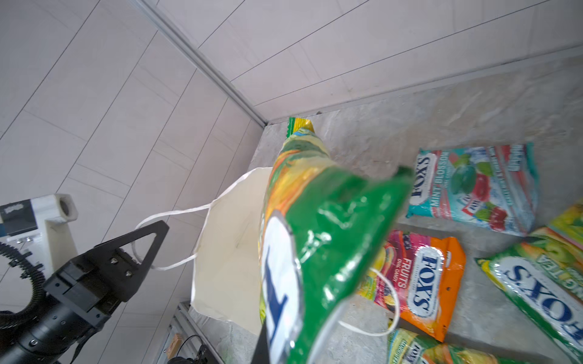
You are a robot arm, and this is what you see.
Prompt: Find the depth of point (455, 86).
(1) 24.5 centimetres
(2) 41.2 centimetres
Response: (2)

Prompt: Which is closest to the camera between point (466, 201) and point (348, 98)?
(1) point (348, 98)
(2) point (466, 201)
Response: (2)

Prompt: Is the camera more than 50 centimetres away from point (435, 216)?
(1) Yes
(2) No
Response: (2)

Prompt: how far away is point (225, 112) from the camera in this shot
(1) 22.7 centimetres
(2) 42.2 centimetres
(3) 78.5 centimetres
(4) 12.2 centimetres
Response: (3)

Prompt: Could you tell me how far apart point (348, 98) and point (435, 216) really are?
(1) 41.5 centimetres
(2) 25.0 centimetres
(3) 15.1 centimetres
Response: (1)

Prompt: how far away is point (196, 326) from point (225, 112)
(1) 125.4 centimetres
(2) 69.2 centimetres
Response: (2)

